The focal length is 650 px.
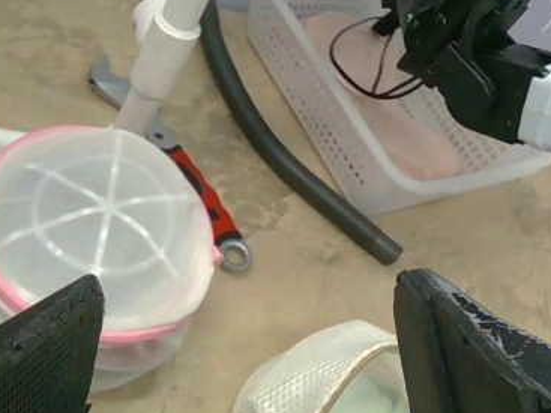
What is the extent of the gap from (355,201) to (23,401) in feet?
1.80

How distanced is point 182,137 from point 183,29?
19.7 centimetres

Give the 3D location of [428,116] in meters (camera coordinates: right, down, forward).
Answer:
(0.191, -0.113, 0.795)

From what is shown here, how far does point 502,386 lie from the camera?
0.09 metres

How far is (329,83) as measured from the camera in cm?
59.8

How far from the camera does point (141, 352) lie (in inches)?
16.20

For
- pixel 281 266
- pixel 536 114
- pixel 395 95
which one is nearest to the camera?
pixel 536 114

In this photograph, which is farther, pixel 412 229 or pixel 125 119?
pixel 412 229

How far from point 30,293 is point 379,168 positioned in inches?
12.54

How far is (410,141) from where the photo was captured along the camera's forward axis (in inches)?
28.57

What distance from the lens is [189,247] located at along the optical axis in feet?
1.40

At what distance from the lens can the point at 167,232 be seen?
1.360 feet

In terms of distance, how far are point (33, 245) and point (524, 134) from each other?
0.33 meters

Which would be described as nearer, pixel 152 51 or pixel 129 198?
pixel 129 198

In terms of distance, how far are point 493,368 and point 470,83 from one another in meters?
0.38

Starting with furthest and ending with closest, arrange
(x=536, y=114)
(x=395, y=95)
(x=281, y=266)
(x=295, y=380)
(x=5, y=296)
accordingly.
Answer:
(x=395, y=95) > (x=281, y=266) > (x=536, y=114) > (x=295, y=380) > (x=5, y=296)

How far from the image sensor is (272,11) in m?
0.66

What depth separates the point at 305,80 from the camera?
0.64m

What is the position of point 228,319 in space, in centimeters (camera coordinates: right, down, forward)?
(-3.8, 9.1, 53.2)

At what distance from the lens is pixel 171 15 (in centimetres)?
42.8

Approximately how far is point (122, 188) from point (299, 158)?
287mm

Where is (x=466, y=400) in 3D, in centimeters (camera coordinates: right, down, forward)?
(3.3, 3.3, 11.2)

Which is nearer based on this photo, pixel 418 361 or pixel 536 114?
pixel 418 361
